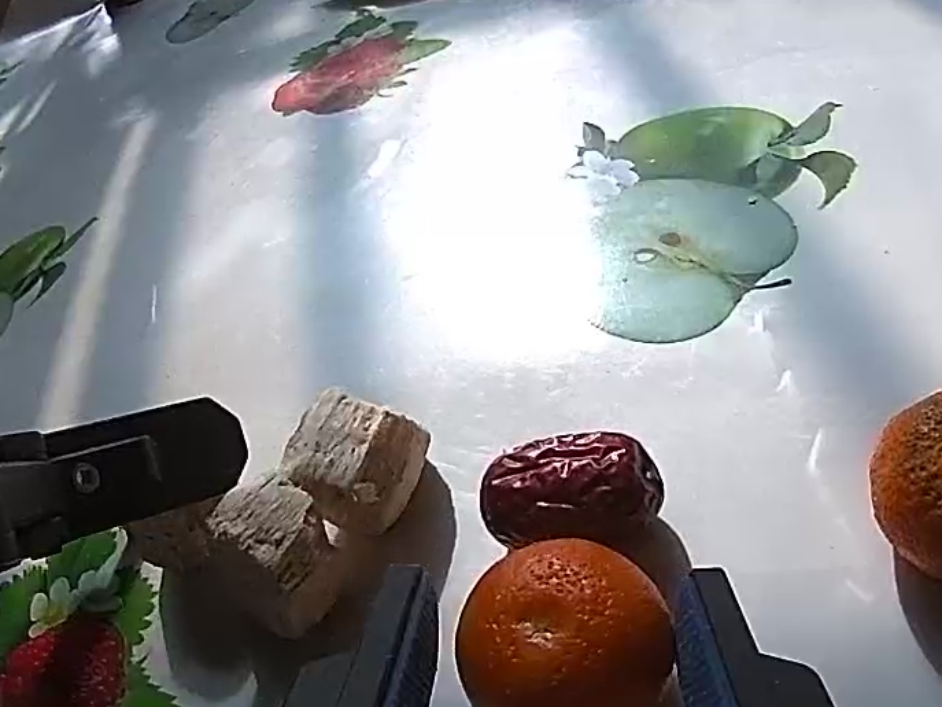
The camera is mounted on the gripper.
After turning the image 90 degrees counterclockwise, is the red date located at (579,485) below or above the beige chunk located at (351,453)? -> above
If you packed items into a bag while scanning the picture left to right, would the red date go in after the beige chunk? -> yes
